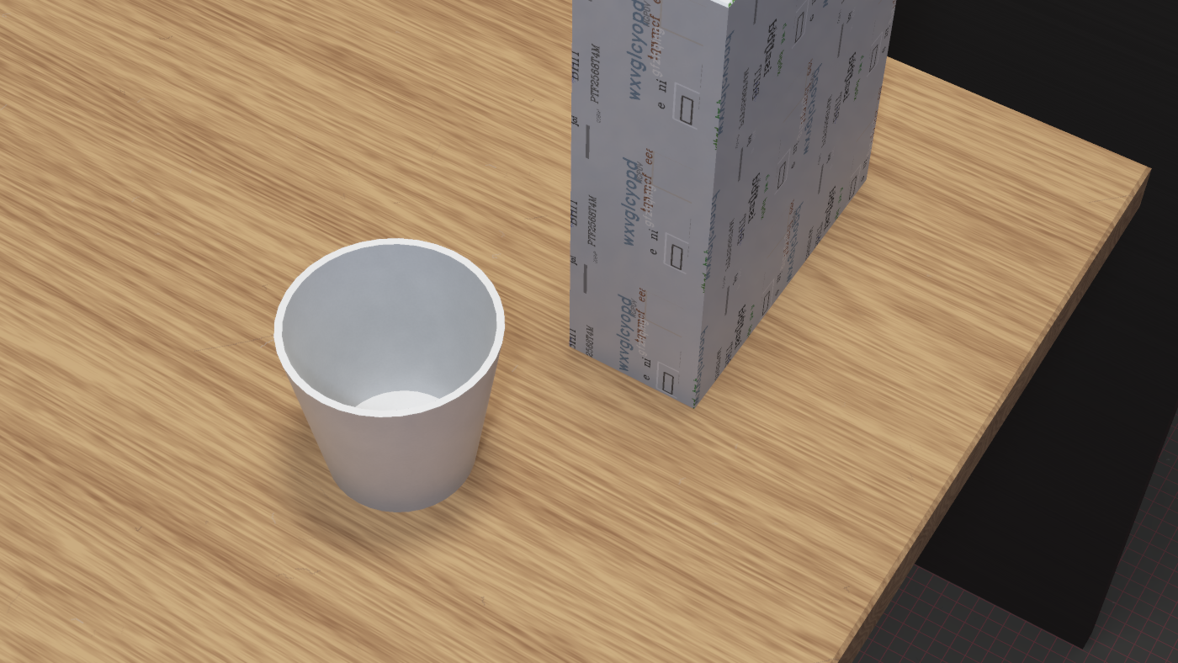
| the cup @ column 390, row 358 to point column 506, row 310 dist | 7 centimeters |
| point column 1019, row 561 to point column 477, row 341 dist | 106 centimeters |
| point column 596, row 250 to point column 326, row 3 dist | 27 centimeters |
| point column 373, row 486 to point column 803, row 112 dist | 22 centimeters |
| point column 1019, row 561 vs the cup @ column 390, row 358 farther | point column 1019, row 561 |
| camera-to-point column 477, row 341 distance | 84 centimeters |
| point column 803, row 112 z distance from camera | 84 centimeters |
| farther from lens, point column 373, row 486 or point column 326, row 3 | point column 326, row 3 |
